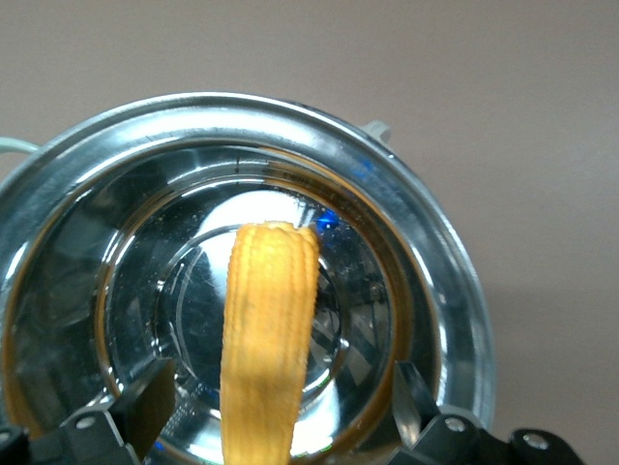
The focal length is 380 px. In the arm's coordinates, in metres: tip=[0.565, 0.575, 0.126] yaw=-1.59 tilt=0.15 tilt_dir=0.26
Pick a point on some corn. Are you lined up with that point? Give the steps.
Corn: at (274, 261)
Spot straight below the gripper: (291, 358)
Offset right in the picture ≈ -0.007 m
Offset up in the picture ≈ 0.047 m
Picture right, in the arm's axes = (cos(yaw), sin(yaw)) = (cos(-1.59), sin(-1.59)) = (-0.019, -1.000)
Picture up, in the arm's axes = (-sin(yaw), cos(yaw)) = (1.000, -0.019)
Move = offset right × picture right + offset up × picture up = -0.007 × (-0.019, -1.000) + 0.047 × (1.000, -0.019) = (0.047, 0.006) m
Goal = tip + move = (0.565, 0.575) + (0.047, 0.006) = (0.612, 0.581) m
Length of the move = √(0.047² + 0.006²) = 0.047 m
Lined up (within 0.02 m)? 0.047 ≥ 0.02, so no
